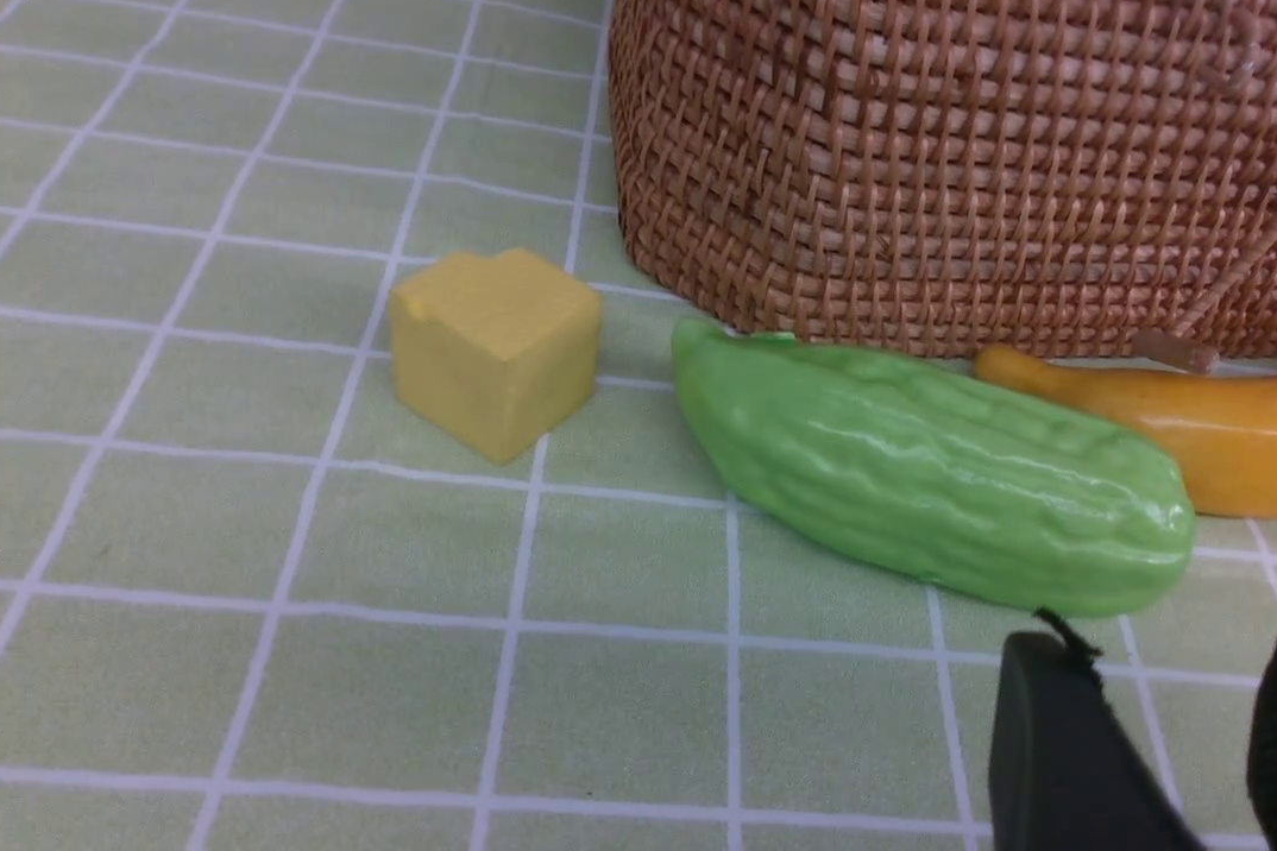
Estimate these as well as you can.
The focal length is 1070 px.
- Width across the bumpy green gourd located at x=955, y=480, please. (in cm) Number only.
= 4.8
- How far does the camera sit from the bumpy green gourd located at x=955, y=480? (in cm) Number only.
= 23.1
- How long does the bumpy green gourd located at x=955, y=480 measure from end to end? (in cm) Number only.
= 12.3
